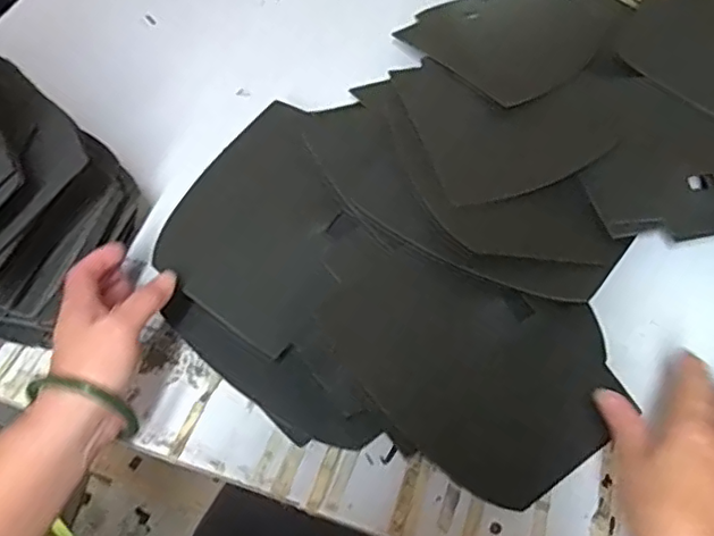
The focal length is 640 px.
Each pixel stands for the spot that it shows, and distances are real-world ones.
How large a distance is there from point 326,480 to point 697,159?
43.9 cm

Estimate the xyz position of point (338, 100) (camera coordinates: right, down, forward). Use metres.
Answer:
(-0.019, -0.184, 0.691)

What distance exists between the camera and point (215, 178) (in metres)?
0.572

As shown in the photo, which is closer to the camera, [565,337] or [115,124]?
[565,337]

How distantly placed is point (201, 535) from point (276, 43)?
0.518 meters

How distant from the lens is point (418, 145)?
57.8cm

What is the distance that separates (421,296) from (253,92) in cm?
33.9

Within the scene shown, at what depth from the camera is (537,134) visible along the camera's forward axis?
0.594m

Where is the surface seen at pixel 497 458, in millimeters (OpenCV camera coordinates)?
(107, 143, 488)

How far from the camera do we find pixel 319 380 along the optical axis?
488 millimetres

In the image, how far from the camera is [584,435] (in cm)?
49.2

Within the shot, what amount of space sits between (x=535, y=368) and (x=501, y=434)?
0.058 metres

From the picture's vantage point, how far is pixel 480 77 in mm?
636

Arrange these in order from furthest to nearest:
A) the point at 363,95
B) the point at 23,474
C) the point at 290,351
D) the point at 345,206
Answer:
the point at 363,95 > the point at 345,206 > the point at 290,351 > the point at 23,474

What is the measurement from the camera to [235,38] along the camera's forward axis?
749 millimetres

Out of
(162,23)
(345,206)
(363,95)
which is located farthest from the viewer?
(162,23)

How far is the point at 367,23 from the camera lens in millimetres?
742

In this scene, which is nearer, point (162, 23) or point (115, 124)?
point (115, 124)

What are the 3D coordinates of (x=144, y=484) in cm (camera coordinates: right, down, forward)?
(-38.0, 38.8, 122.4)

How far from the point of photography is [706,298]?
21.44 inches

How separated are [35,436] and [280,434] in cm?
17.4

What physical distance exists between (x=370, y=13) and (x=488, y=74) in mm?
194

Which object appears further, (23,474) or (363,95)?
(363,95)
